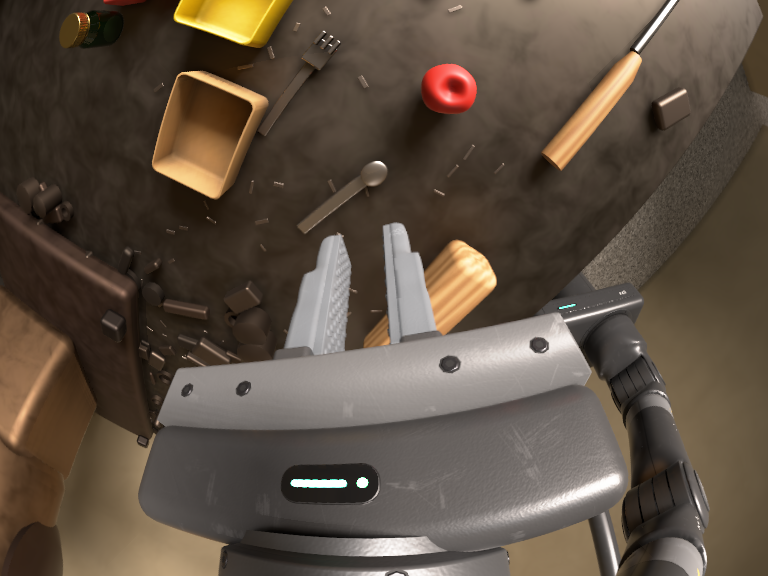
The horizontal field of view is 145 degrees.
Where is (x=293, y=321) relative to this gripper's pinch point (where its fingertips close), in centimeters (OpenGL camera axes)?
(-2.3, -3.3, 5.0)

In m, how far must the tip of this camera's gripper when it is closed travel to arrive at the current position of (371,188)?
0.245

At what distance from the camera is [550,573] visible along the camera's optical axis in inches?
45.74

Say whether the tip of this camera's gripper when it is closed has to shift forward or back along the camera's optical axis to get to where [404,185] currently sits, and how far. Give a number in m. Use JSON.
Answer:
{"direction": "forward", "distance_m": 0.219}

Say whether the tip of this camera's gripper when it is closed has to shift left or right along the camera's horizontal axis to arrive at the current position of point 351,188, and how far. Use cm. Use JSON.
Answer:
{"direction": "left", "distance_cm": 3.2}

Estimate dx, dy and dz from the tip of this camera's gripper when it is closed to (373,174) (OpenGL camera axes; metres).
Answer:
(-0.004, 0.115, -0.195)

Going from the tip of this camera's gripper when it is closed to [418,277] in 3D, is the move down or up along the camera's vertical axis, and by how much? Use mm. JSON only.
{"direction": "down", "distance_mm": 18}

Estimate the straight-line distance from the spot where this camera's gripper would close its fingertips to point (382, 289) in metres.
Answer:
0.327

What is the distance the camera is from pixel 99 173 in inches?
12.17

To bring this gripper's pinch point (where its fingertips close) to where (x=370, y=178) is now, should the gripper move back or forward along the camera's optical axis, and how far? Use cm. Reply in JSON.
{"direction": "forward", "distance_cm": 19.8}

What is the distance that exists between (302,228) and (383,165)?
0.460 feet

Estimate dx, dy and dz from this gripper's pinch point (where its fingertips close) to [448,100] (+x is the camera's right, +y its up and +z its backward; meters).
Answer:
(0.073, 0.165, -0.104)

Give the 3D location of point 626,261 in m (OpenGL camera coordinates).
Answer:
(1.548, 0.169, -1.499)

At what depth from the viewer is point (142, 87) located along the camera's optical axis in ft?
0.813

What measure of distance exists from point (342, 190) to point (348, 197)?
1.2cm

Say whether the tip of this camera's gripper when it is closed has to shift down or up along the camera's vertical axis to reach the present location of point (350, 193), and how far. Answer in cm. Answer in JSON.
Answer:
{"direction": "up", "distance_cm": 9.9}

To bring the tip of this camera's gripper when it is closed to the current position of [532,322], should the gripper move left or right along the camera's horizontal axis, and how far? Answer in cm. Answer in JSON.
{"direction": "right", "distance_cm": 4.4}

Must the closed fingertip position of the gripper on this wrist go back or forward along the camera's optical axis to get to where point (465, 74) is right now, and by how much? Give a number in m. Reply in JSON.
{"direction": "forward", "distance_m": 0.087}

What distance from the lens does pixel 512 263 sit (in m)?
0.454

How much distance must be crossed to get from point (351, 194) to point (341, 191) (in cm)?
1.3
